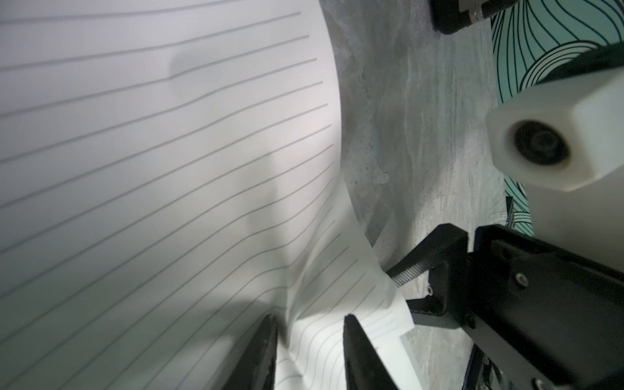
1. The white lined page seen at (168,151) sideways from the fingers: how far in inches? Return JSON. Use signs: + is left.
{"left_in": 1.7}
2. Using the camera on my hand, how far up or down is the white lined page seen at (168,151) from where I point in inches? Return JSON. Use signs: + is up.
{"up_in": 2.7}
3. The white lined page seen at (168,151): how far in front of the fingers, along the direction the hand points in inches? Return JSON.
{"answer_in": 0.2}
